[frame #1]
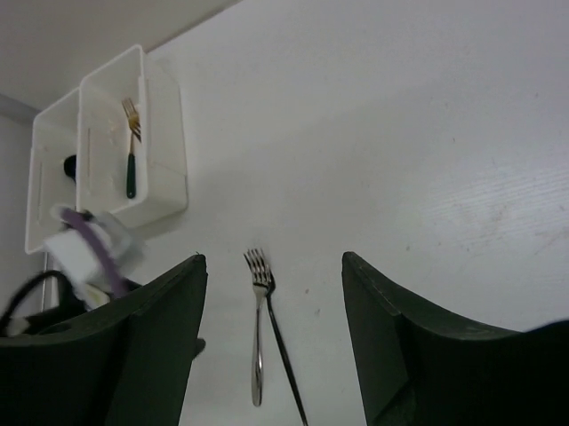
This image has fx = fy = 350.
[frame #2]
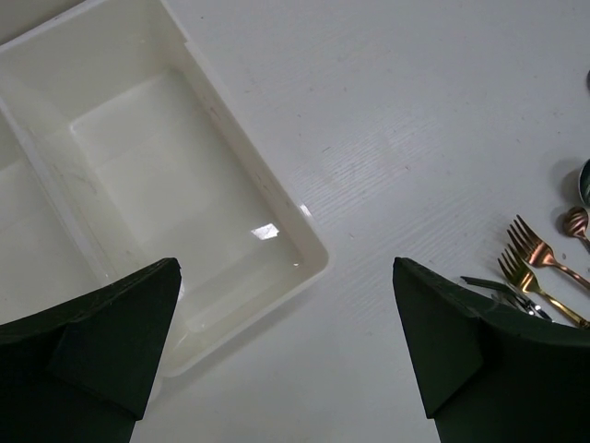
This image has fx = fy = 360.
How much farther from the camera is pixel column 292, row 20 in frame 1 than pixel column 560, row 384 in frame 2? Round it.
47 centimeters

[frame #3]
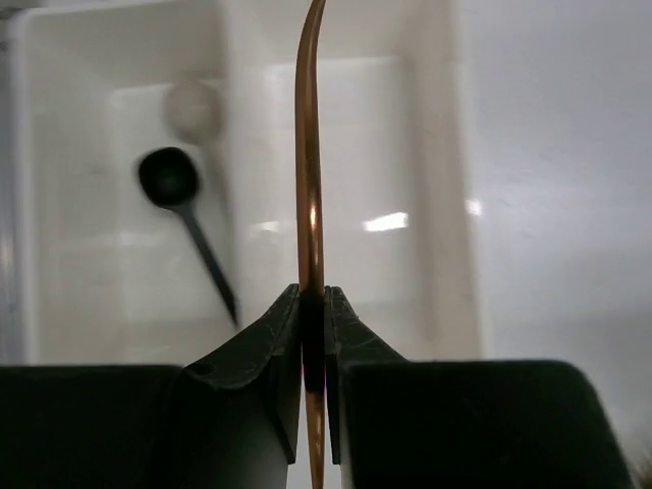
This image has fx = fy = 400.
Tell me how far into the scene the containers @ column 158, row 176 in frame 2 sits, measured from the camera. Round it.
Roughly 34 centimeters

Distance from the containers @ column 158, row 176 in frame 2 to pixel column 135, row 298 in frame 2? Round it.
Roughly 25 centimeters

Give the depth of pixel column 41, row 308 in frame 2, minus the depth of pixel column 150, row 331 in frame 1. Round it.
23 centimeters

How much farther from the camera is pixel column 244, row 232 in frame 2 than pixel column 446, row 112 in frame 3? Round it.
8 centimeters

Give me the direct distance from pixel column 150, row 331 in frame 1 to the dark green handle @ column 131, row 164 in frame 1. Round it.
Roughly 58 centimeters

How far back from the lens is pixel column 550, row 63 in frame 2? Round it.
Roughly 38 centimeters

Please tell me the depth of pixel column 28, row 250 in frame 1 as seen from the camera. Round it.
Roughly 56 centimeters

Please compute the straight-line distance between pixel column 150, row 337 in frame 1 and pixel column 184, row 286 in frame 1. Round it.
Roughly 3 centimeters

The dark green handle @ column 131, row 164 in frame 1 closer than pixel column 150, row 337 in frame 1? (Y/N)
N

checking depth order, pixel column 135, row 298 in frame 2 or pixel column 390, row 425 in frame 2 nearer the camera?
Pixel column 135, row 298 in frame 2

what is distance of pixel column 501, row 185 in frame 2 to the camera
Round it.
Roughly 35 centimeters

